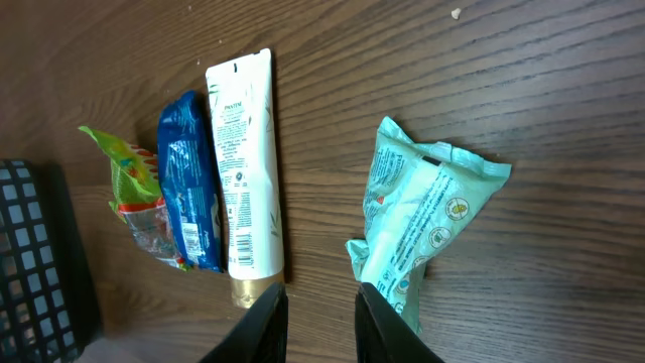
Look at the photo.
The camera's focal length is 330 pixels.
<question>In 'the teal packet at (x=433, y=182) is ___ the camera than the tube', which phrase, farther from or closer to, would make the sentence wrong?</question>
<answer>Farther from</answer>
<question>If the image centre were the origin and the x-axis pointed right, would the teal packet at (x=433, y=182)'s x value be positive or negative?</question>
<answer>Positive</answer>
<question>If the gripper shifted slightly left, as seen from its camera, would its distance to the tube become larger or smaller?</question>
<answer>Smaller</answer>
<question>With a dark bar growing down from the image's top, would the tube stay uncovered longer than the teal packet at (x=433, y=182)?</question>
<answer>No</answer>
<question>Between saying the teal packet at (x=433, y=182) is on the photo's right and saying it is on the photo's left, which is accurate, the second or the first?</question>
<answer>The first</answer>
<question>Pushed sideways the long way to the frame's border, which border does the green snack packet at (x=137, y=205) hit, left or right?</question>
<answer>Right</answer>
